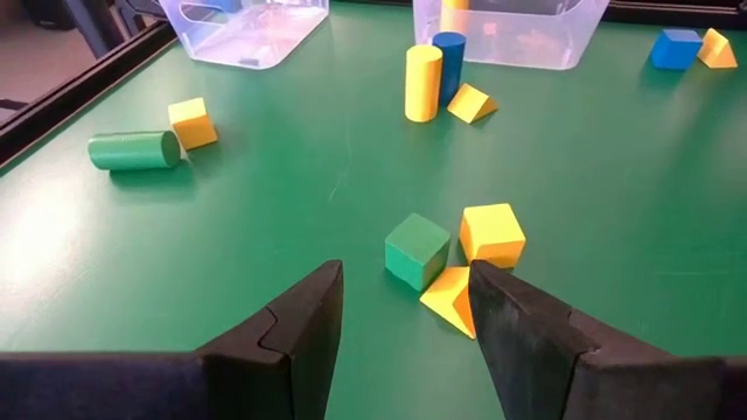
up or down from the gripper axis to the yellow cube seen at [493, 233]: down
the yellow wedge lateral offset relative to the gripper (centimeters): 3.2 to the right
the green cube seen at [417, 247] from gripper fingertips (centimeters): 11.4
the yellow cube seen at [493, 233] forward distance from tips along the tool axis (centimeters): 11.3
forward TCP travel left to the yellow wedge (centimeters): 9.1
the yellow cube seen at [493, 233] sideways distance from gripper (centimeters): 6.0 to the right
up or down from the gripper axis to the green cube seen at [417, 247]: down
